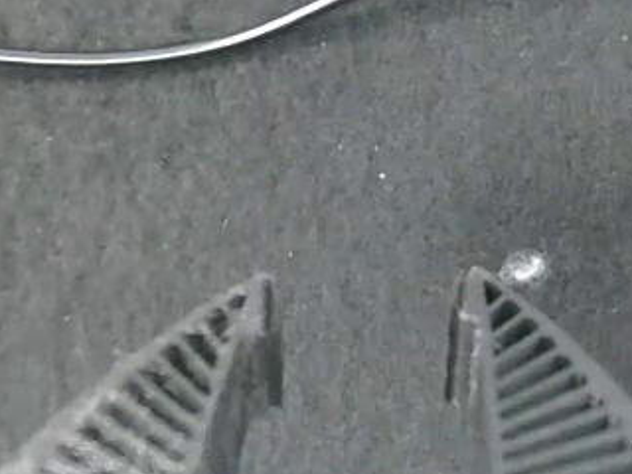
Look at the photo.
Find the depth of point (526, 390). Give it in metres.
About 0.107 metres
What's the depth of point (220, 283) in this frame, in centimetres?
About 17.3 centimetres
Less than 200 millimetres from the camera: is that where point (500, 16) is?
Yes
